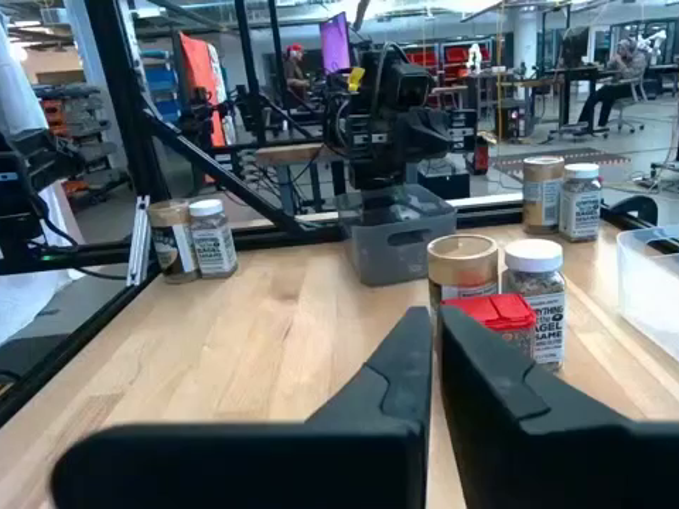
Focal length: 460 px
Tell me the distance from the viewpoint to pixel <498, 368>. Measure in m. 0.07
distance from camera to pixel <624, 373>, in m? 0.36
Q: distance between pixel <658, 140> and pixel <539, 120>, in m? 1.21
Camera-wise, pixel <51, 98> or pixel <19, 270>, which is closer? pixel <19, 270>
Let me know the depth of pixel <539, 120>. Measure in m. 4.98
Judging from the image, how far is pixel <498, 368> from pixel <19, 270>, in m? 0.86
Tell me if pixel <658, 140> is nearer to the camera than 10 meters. yes
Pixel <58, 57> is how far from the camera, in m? 4.69
